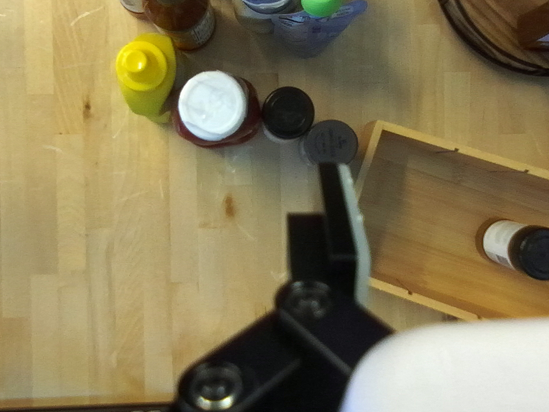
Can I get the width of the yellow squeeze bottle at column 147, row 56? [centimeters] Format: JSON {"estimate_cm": 4.5}
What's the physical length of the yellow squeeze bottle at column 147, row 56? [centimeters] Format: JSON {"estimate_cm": 6.8}
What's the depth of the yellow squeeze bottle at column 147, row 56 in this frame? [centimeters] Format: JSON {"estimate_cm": 47.8}
